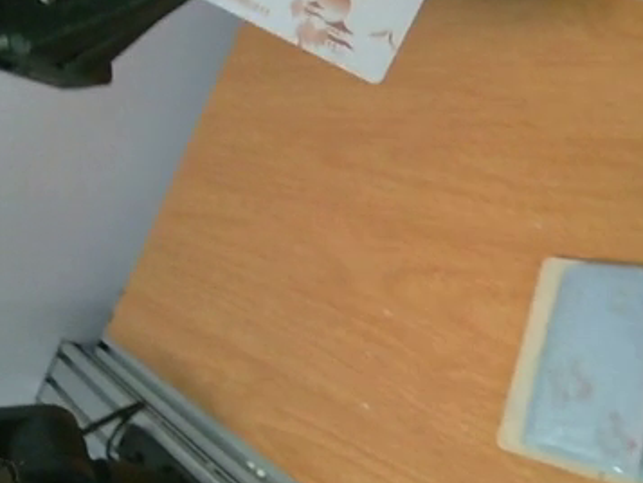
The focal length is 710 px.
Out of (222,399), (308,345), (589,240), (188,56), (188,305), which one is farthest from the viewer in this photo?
(188,56)

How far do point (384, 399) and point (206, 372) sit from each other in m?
0.199

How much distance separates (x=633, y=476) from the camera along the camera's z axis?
301 millimetres

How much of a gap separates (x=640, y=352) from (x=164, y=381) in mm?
418

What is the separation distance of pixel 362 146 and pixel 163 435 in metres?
0.284

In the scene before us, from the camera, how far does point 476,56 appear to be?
1.577ft

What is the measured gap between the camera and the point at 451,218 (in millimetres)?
444

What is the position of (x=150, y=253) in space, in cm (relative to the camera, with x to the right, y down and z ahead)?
(-17.3, 1.2, 72.3)

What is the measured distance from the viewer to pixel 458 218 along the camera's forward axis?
440 millimetres

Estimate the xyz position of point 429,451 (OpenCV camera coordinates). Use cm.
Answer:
(6.1, 11.8, 39.5)

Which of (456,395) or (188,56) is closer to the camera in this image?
(456,395)

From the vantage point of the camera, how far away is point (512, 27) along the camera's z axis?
1.524 ft

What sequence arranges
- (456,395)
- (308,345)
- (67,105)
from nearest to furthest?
(456,395) → (308,345) → (67,105)

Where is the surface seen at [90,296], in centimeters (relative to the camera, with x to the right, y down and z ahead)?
(-25.9, 6.2, 80.2)

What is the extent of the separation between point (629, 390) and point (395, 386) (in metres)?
0.149

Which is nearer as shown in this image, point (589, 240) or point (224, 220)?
point (589, 240)

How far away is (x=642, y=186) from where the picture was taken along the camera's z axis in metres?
0.357

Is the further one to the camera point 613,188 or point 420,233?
point 420,233

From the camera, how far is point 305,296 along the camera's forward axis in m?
0.521

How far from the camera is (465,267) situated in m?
0.422

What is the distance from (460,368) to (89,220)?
516 mm

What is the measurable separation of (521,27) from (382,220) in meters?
0.156

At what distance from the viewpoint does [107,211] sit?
2.599ft
